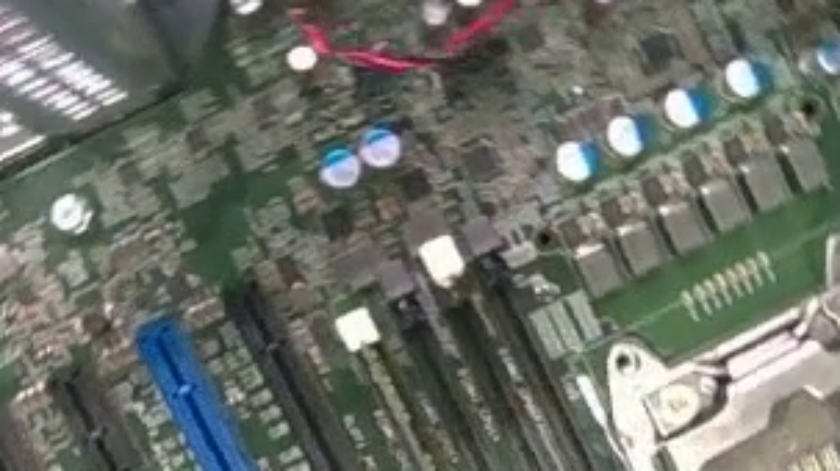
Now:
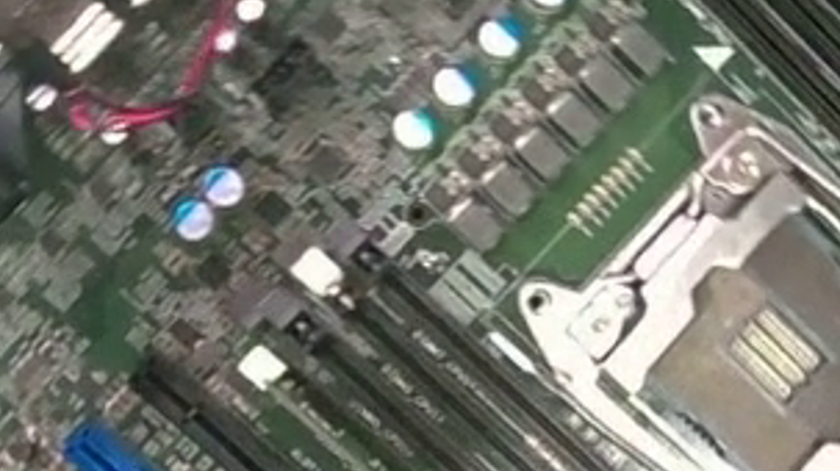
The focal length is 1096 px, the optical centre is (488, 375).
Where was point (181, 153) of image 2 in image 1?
[348, 102]
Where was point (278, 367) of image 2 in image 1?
[372, 335]
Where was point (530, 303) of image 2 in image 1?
[618, 361]
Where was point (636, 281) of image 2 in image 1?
[724, 377]
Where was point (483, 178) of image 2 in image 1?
[619, 230]
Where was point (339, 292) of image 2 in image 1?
[452, 286]
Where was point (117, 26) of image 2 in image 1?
out of view
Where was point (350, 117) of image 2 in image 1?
[517, 128]
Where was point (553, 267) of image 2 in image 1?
[651, 336]
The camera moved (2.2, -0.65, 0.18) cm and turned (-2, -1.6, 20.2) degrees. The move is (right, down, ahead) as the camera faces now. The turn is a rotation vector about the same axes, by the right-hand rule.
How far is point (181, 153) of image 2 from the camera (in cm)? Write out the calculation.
In image 1: (348, 102)
Lens distortion: small
Corrected for the turn = (348, 102) rotated by (2, 1.6, -20.2) degrees = (285, 123)
Parallax in x = 285 - 181 = 104 px
Pixels from centre = 285 - 488 = -203 px
Depth = (focal length * move right - pixels from centre * move ahead) / parallax = (1096 * 2.2 - (-203) * 0.18) / 104 = (2411.2 - (-36.54)) / 104 = 2447.74 / 104 = 23.5 cm
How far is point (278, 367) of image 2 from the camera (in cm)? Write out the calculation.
In image 1: (372, 335)
Lens distortion: small
Corrected for the turn = (372, 335) rotated by (2, 1.6, -20.2) degrees = (389, 335)
Parallax in x = 389 - 278 = 111 px
Pixels from centre = 389 - 488 = -99 px
Depth = (focal length * move right - pixels from centre * move ahead) / parallax = (1096 * 2.2 - (-99) * 0.18) / 111 = (2411.2 - (-17.82)) / 111 = 2429.02 / 111 = 21.9 cm
